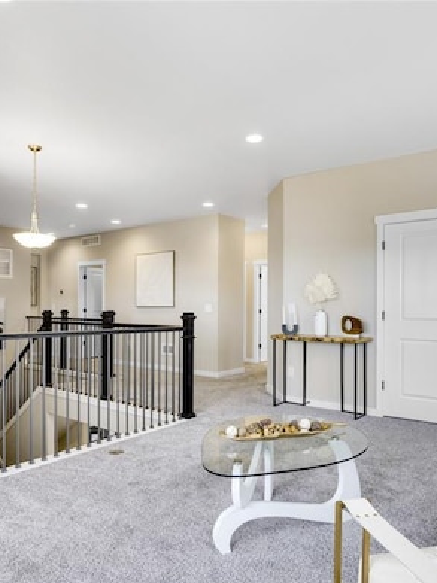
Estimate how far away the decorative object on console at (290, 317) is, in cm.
495.7
